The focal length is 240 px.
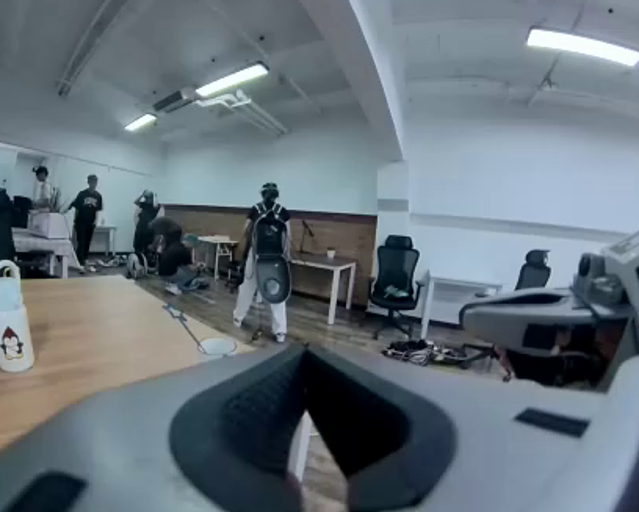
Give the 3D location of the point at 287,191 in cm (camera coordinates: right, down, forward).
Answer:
(-52.8, -105.8, 374.4)

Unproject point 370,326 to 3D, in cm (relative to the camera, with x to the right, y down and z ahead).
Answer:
(62.7, 87.5, 286.3)

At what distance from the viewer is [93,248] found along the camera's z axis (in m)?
3.712

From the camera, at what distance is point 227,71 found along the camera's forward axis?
8.726 feet

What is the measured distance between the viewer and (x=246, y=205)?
13.257 ft

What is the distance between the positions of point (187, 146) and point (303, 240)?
11.980 ft

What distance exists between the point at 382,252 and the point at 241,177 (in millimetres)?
2861

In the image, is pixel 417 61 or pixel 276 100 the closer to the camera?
pixel 417 61

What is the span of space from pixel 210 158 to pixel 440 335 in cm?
501.3

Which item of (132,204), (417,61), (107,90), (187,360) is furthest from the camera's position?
(132,204)

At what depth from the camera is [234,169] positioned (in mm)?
4100

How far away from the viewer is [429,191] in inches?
114.65

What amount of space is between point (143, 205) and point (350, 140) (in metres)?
3.841

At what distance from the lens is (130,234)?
4.330m

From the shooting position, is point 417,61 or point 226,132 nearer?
point 417,61

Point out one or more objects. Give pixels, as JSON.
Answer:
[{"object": "stick", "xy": [180, 324]}, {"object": "cup", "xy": [218, 346]}, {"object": "bottle", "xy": [8, 318]}]

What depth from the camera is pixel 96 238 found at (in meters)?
3.742

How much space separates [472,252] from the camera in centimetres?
280.3
